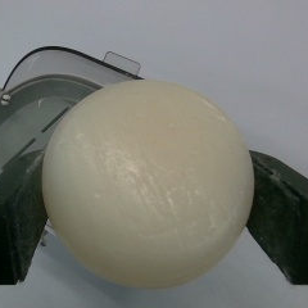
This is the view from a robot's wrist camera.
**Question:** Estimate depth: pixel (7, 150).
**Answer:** 147 mm.

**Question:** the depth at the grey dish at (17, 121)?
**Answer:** 160 mm.

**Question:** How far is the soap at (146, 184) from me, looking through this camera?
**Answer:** 73 mm.

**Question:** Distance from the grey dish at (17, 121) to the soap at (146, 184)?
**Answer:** 122 mm.

